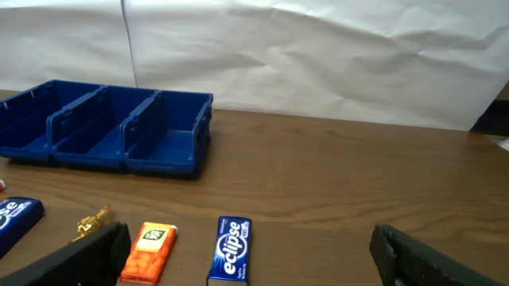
Prompt: Of the two upright gridlines in a rule-of-thirds overlay, which one, right or left, is more distant from the gold candy at (91, 223)?
[1] right
[2] left
Response: [1] right

Prompt: In the camera's view, which way would the gold candy at (91, 223) need to slide to line up with the blue pack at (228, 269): right or left?
[1] right
[2] left
Response: [1] right

